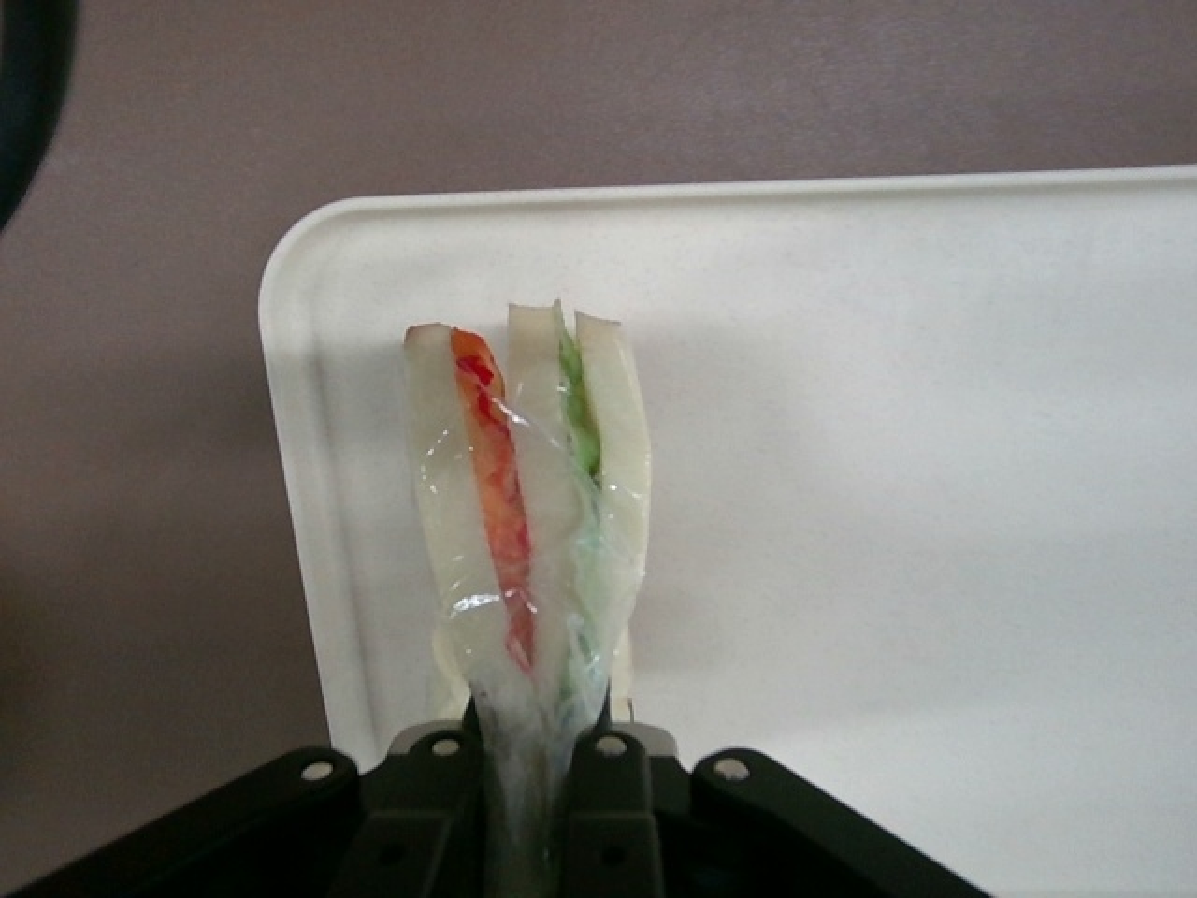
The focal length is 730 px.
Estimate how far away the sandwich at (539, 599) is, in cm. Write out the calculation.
Physical size: about 3.8 cm
Endpoints: (439, 613), (637, 586)
Size in pixels = sqrt((637 - 439)^2 + (613 - 586)^2) = 200 px
Distance from the camera = focal length * physical size / size in pixels = 730 * 3.8 / 200 = 13.9 cm
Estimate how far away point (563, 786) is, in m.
0.12
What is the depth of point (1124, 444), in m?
0.21
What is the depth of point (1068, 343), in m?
0.21
